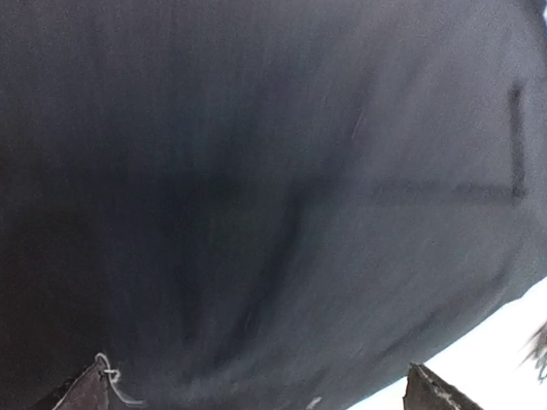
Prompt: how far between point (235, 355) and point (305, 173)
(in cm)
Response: 8.6 cm

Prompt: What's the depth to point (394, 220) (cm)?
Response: 18.8 cm

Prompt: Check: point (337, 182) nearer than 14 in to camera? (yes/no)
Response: yes

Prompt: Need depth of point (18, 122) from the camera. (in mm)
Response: 95 mm

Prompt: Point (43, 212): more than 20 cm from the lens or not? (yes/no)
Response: no

